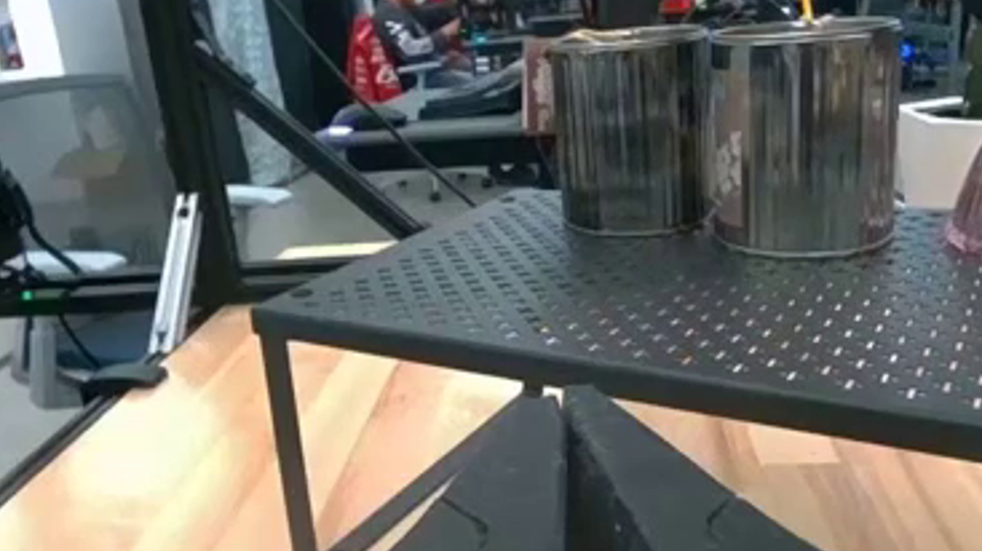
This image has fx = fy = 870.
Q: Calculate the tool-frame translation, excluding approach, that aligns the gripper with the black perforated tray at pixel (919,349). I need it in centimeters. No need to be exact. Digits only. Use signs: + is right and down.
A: 12, 6
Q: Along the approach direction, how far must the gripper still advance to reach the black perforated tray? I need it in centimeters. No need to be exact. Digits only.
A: 14
